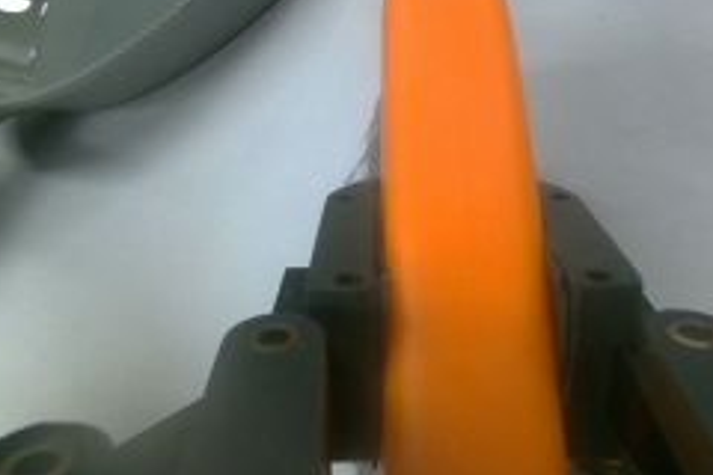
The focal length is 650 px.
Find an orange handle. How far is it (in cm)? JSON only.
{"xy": [473, 470], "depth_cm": 7.0}
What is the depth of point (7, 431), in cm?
18.9
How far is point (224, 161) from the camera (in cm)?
20.3
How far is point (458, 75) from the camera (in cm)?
8.3
